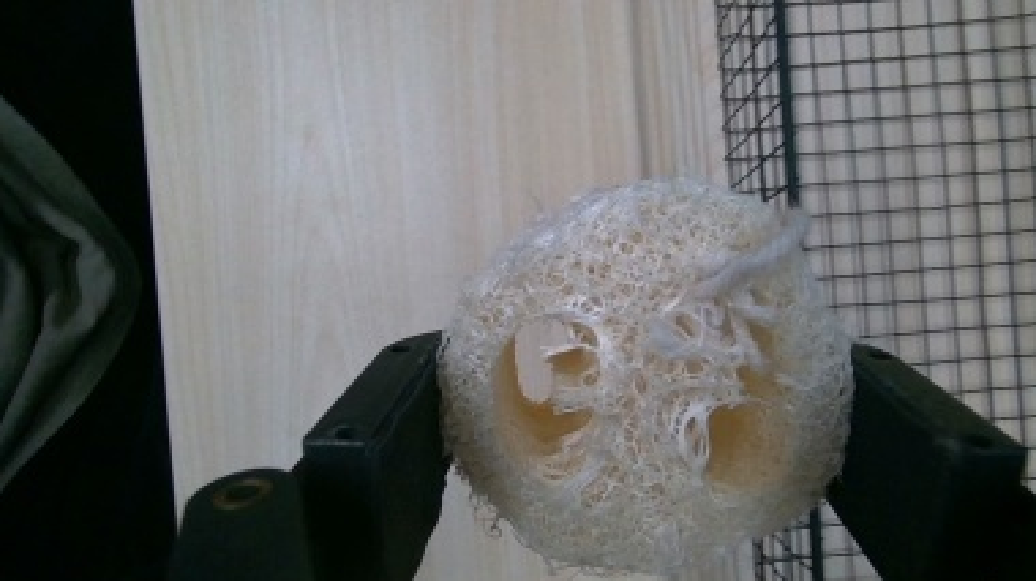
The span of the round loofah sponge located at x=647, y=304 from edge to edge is 5.2 cm.
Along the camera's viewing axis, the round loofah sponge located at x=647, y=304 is 6.9 cm out.
